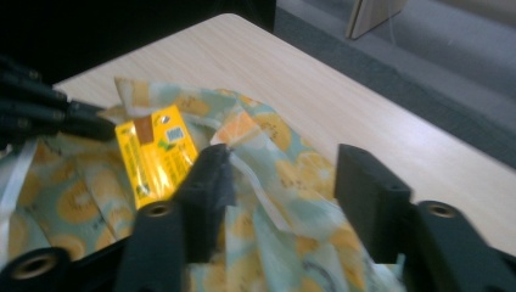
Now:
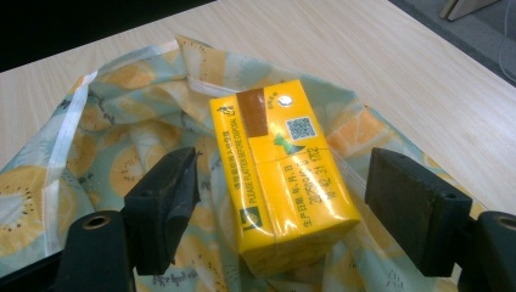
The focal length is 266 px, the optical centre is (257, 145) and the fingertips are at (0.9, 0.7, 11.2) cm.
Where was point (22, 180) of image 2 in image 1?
out of view
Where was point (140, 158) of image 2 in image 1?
[87, 188]
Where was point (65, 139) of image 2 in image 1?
[15, 184]
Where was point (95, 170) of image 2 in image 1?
[44, 204]
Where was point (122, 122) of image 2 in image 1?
[68, 152]
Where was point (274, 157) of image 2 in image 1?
[157, 154]
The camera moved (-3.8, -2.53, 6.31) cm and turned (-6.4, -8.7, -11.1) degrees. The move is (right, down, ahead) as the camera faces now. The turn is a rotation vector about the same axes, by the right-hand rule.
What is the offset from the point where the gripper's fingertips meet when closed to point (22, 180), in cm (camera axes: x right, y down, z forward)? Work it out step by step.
In image 1: out of view, so can't triangulate
Depth by eye ≈ 13.5 cm
Right of the camera ≈ -12.1 cm
Down from the camera ≈ 1.8 cm
Offset = (right, down, depth) − fingertips = (-12.1, 1.8, 13.5) − (0.9, 0.7, 11.2) = (-13.0, 1.1, 2.3) cm
Would the fingertips close on that exact spot? no
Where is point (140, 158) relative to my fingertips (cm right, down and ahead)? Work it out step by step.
In image 1: (87, 188)
Lens distortion: small
Without the rotation = (87, 188) rotated by (6.4, 8.7, 11.1) degrees = (138, 129)
Parallax in y = 129 − 158 = -29 px
Pixels from centre = 129 − 145 = -16 px
Depth = (focal length × move down − pixels from centre × move ahead) / parallax = (266 × (-2.53) − (-16) × 6.31) / (-29) = (-672.98 − (-100.96)) / (-29) = -572.02 / (-29) = 19.7 cm
Right of the camera = (x − centre x) × depth / focal length = (140 − 257) × 19.7 / 266 = -8.7 cm
Down from the camera = (y − centre y) × depth / focal length = (158 − 145) × 19.7 / 266 = 1.0 cm
Offset = (right, down, depth) − fingertips = (-8.7, 1.0, 19.7) − (0.9, 0.7, 11.2) = (-9.6, 0.3, 8.5) cm
Would the fingertips close on that exact spot? no
